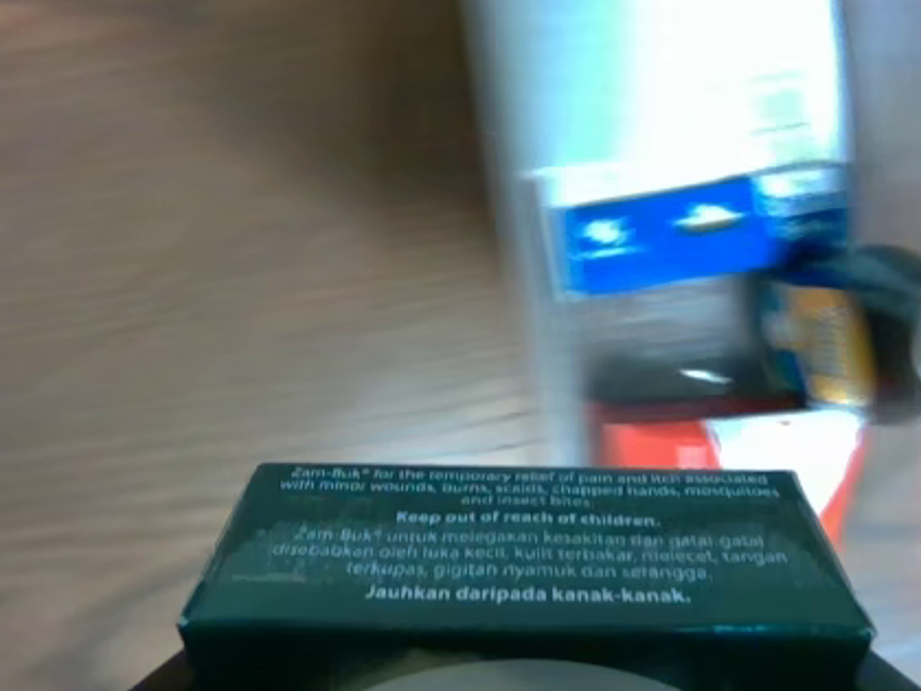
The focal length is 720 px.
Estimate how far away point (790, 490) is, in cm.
7.9
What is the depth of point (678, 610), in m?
0.064
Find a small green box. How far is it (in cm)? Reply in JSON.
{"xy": [522, 575], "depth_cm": 6.7}
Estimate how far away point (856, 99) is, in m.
0.268
